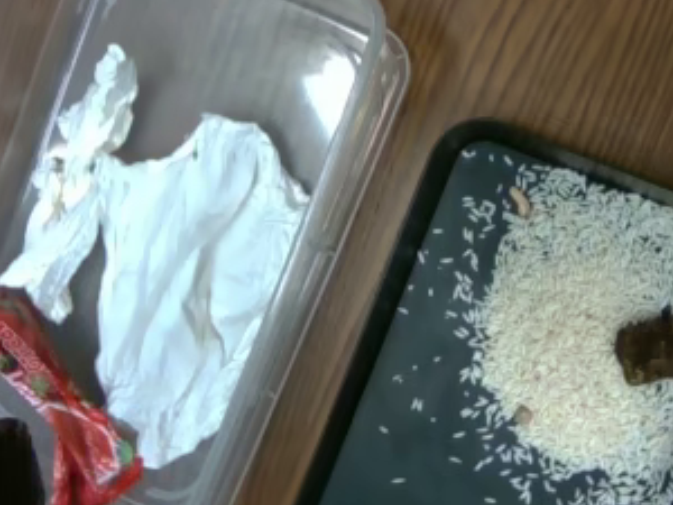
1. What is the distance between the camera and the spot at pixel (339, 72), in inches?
14.6 inches
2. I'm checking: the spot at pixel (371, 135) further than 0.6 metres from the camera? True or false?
false
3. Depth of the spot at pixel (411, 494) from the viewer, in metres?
0.404 metres
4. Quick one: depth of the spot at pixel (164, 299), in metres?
0.398 metres
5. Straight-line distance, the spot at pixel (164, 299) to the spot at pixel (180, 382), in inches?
1.8 inches
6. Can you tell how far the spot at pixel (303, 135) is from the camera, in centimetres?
37.9 centimetres
